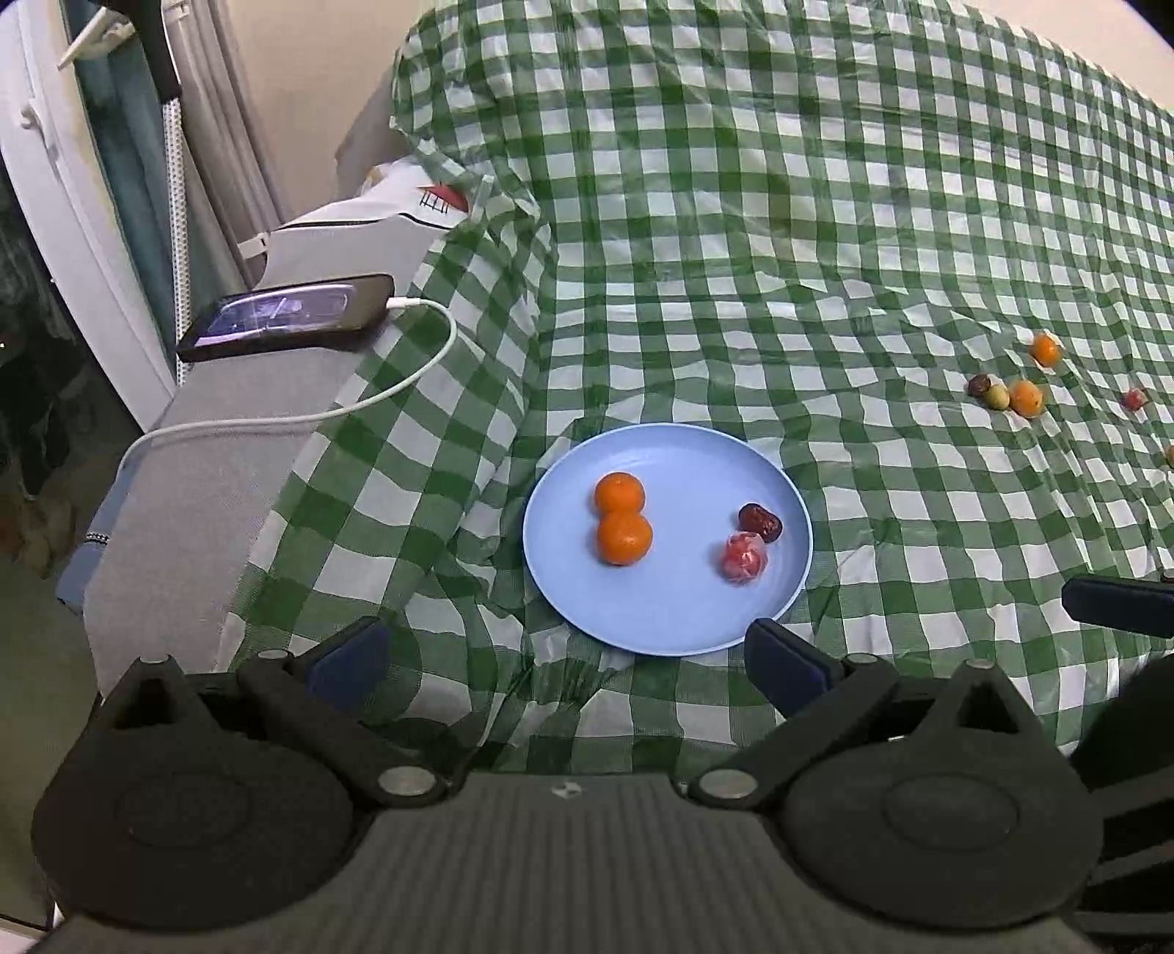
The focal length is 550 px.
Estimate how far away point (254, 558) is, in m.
0.223
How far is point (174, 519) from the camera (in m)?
0.227
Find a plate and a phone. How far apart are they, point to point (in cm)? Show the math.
Plate: at (588, 602), depth ≈ 35.2 cm
Phone: at (287, 318), depth ≈ 32.8 cm
Gap across the image ≈ 28.2 cm
Depth gap = 35.2 - 32.8 = 2.4 cm
Total distance = √(gap across the image² + depth gap²) = √(28.2² + 2.4²) = 28.3 cm
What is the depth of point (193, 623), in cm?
19.5
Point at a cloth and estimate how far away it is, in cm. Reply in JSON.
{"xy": [808, 221], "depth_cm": 58.3}
